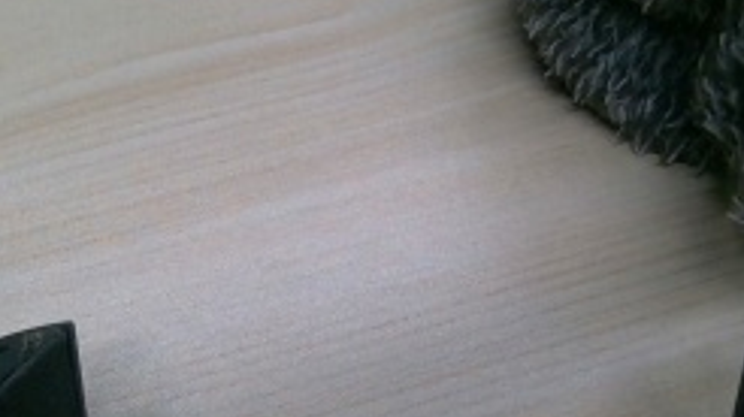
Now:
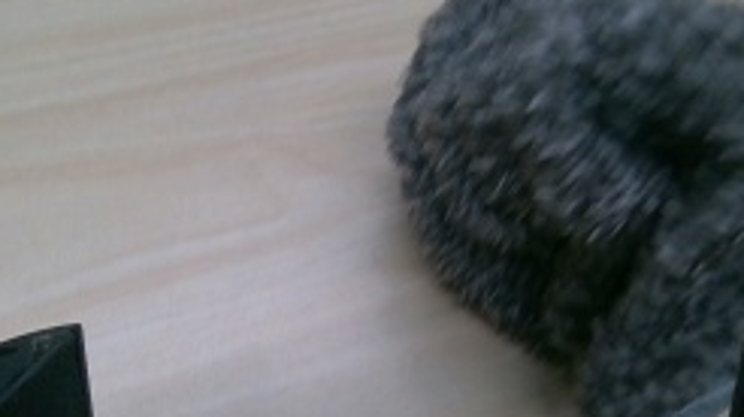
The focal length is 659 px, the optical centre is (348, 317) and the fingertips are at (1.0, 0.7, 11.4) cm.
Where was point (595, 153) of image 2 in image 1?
out of view
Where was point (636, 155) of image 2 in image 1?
out of view
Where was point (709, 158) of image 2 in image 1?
out of view
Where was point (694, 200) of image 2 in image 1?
out of view
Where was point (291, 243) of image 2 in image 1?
[357, 41]
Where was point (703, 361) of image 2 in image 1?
out of view
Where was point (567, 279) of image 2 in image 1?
[738, 28]
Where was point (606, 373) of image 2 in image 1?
out of view
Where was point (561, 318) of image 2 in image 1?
[720, 91]
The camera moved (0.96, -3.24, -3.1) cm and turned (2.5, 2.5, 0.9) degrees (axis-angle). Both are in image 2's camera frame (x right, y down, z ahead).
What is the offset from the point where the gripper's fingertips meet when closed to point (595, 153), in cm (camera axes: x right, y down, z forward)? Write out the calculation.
Match in image 1: out of view, so can't triangulate
Depth by eye ≈ 12.4 cm
Right of the camera = (x − centre x) × depth ÷ focal length = (595 − 348) × 12.4 ÷ 659 = 4.6 cm
Down from the camera = (y − centre y) × depth ÷ focal length = (153 − 317) × 12.4 ÷ 659 = -3.1 cm
From the fingertips = (right, down, depth) − fingertips = (4.6, -3.1, 12.4) − (1.0, 0.7, 11.4) = (3.6, -3.8, 1.0) cm
Between the fingers? no
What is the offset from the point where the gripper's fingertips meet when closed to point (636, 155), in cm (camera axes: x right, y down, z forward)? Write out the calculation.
Match in image 1: out of view, so can't triangulate
Depth by eye ≈ 12.5 cm
Right of the camera = (x − centre x) × depth ÷ focal length = (636 − 348) × 12.5 ÷ 659 = 5.5 cm
Down from the camera = (y − centre y) × depth ÷ focal length = (155 − 317) × 12.5 ÷ 659 = -3.1 cm
From the fingertips = (right, down, depth) − fingertips = (5.5, -3.1, 12.5) − (1.0, 0.7, 11.4) = (4.5, -3.8, 1.1) cm
Between the fingers? no
